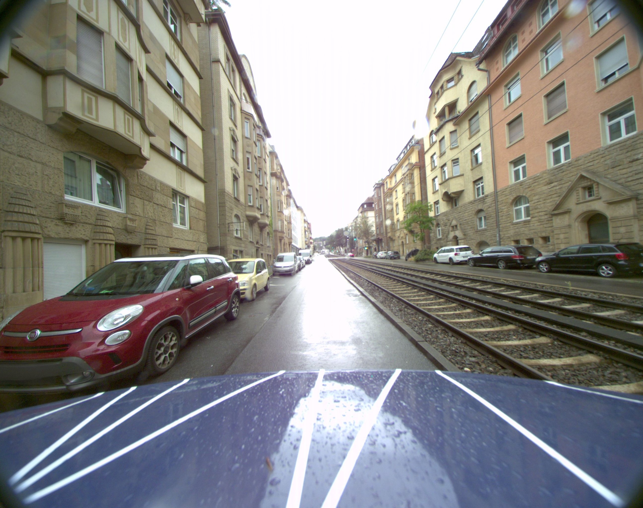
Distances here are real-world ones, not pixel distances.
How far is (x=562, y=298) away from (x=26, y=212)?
14036 mm

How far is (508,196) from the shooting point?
19.3m

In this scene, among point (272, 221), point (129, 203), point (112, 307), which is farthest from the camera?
point (272, 221)

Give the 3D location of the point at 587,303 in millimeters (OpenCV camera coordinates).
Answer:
(6884, 1226, 5877)

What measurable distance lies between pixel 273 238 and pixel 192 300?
1282 inches

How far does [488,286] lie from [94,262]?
45.6 ft

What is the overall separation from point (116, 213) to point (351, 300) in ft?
28.8

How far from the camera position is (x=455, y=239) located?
27538 mm

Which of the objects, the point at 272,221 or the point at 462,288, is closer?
the point at 462,288

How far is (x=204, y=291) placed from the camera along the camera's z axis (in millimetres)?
4343

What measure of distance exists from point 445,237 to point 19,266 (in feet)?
110

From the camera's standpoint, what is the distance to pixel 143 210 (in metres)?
8.74

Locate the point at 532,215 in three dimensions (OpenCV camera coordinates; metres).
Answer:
(15.98, -3.12, 17.22)

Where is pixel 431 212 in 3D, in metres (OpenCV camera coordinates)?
(15.86, -6.42, 32.85)

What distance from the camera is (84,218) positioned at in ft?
21.4

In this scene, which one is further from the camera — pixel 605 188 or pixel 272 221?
pixel 272 221

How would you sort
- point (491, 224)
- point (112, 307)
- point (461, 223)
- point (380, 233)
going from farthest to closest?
1. point (380, 233)
2. point (461, 223)
3. point (491, 224)
4. point (112, 307)

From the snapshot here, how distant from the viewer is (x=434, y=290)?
8935 mm

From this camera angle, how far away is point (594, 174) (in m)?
13.1

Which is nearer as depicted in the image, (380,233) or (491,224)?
(491,224)

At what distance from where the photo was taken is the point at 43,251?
18.7 ft

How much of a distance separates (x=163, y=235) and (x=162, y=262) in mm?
1197

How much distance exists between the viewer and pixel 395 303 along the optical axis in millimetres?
7389
